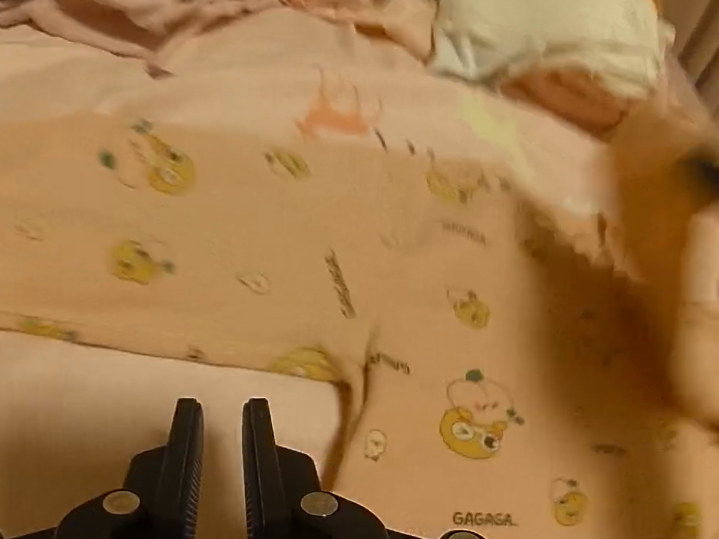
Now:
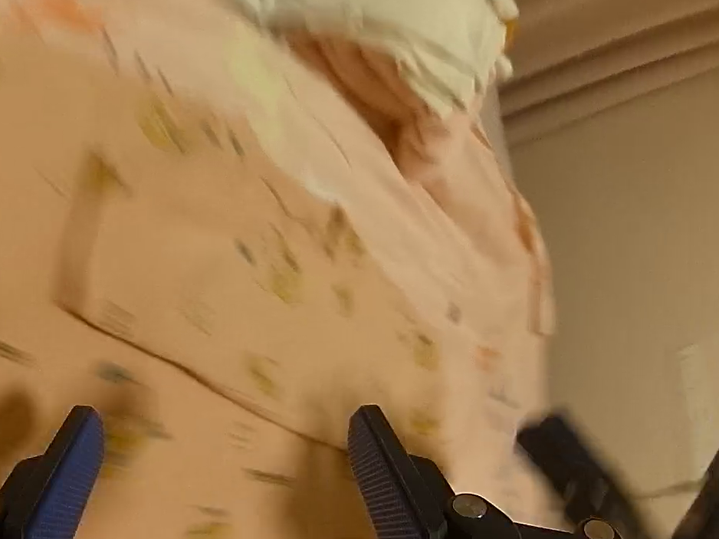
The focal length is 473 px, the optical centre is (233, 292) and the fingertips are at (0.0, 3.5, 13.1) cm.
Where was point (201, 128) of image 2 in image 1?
[477, 183]
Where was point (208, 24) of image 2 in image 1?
[437, 96]
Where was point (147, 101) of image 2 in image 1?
[429, 172]
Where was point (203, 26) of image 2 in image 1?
[434, 99]
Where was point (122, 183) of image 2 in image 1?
[433, 234]
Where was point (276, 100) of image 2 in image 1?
[516, 142]
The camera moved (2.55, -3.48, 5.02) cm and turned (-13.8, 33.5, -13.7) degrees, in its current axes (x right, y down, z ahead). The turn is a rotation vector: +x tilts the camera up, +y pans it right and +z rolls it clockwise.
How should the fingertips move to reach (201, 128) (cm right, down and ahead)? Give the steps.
Same point in image 1: (477, 183)
Lens distortion: too large to triangulate
Depth ≈ 26.3 cm
Right of the camera ≈ -1.8 cm
Down from the camera ≈ -9.6 cm
Offset = (right, down, depth) - fingertips = (-1.8, -9.6, 26.3) - (0.0, 3.5, 13.1) = (-1.8, -13.1, 13.2) cm
Would the fingertips close on that exact spot? no
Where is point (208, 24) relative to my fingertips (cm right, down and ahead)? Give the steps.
Same point in image 1: (437, 96)
Lens distortion: too large to triangulate
Depth ≈ 28.0 cm
Right of the camera ≈ -1.6 cm
Down from the camera ≈ -18.0 cm
Offset = (right, down, depth) - fingertips = (-1.6, -18.0, 28.0) - (0.0, 3.5, 13.1) = (-1.6, -21.5, 14.9) cm
Would the fingertips close on that exact spot? no
